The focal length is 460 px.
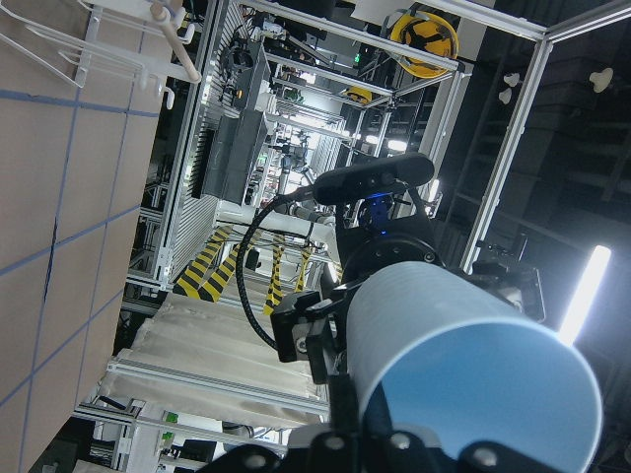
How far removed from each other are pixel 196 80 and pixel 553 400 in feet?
2.216

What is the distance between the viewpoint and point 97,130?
822 mm

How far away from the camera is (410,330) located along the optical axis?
13.9 centimetres

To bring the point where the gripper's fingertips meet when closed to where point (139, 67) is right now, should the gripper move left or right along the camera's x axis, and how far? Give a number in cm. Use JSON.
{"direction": "left", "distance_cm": 23.0}

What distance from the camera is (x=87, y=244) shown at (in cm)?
92.7

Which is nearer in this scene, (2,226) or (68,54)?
(2,226)

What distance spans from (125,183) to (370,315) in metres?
1.012

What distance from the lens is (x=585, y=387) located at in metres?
0.148

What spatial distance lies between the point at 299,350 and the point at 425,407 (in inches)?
3.24

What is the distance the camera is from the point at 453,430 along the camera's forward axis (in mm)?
192

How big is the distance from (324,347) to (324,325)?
1.5 centimetres

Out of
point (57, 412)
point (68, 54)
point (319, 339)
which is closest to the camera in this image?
point (319, 339)

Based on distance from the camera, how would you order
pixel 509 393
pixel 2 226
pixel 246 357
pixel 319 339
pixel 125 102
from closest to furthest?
pixel 509 393 < pixel 319 339 < pixel 2 226 < pixel 125 102 < pixel 246 357

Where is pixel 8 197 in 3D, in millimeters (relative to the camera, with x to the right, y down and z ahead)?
(-406, -54, 598)

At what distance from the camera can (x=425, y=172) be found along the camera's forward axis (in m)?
0.322

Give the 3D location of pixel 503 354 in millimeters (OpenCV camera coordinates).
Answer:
(72, 45, 177)

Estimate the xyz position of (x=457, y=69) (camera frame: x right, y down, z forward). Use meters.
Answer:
(0.537, -0.650, 1.758)

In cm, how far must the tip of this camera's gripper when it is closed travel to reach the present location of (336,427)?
4.1

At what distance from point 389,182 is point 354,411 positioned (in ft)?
0.709

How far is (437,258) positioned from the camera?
0.304 metres

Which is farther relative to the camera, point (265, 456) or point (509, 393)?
point (509, 393)

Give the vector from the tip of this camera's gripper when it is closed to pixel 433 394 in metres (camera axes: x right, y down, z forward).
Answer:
(0.038, 0.011, 0.040)

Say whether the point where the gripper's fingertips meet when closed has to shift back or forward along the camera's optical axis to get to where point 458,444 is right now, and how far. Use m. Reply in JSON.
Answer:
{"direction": "forward", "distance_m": 0.028}

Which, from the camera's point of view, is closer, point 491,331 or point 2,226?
point 491,331

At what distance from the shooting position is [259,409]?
1801 millimetres

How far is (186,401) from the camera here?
1.730m

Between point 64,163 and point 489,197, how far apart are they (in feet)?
3.435
